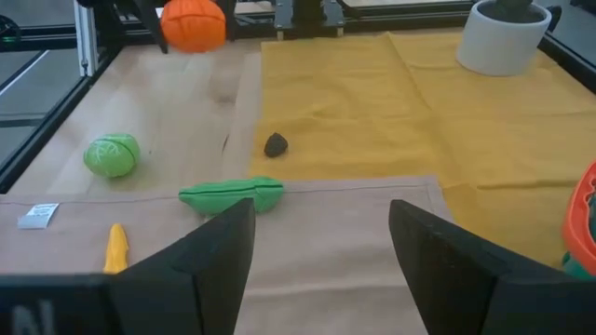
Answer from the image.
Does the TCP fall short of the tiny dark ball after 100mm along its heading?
yes
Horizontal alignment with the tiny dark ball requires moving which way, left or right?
For the tiny dark ball, it's left.
